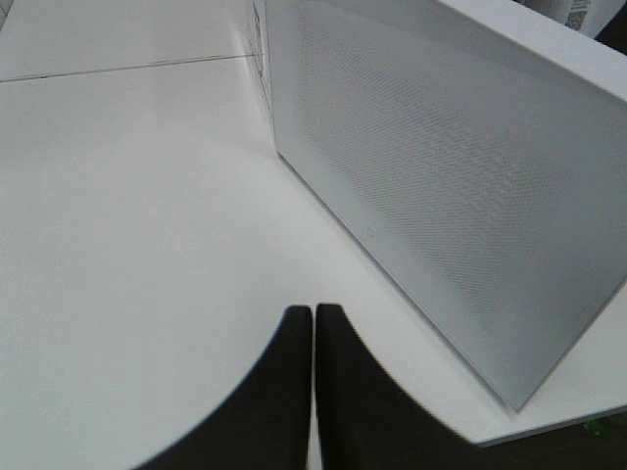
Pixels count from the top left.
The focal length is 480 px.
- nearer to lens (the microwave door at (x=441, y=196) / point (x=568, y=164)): Point (x=568, y=164)
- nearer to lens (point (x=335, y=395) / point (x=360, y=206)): Point (x=335, y=395)
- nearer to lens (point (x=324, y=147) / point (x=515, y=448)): Point (x=515, y=448)
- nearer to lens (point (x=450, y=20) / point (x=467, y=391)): Point (x=450, y=20)
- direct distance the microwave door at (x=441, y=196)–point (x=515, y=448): 17.7 cm
